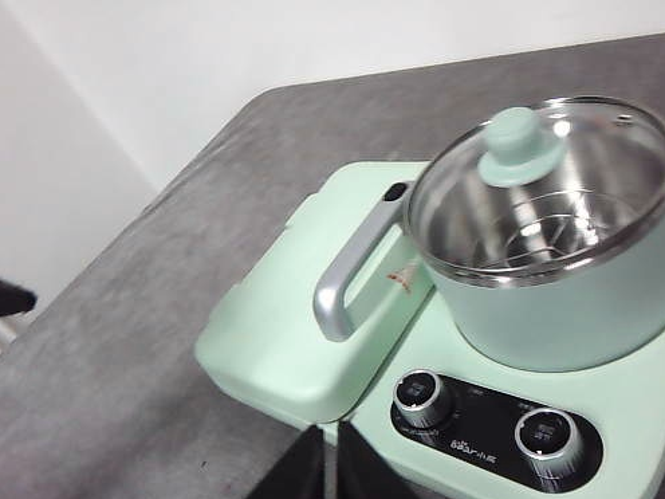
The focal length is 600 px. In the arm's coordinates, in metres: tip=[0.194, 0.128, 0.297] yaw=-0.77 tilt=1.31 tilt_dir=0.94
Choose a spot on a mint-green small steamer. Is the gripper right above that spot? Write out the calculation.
Mint-green small steamer: pixel (571, 302)
Where the gripper would land: below the image
Offset right in the image ≈ 0.069 m
Offset up in the image ≈ 0.179 m
Image right, in the arm's axes = (cos(yaw), sin(yaw)) = (cos(-0.77), sin(-0.77)) = (0.718, -0.696)
Image up, in the arm's axes = (-sin(yaw), cos(yaw)) = (0.696, 0.718)
Move = offset right × image right + offset up × image up = 0.069 × (0.718, -0.696) + 0.179 × (0.696, 0.718) = (0.174, 0.080) m
Target = tip + move = (0.194, 0.128) + (0.174, 0.080) = (0.368, 0.208) m
Length of the move = √(0.174² + 0.080²) = 0.192 m
Lined up (within 0.02 m)? 0.192 ≥ 0.02, so no
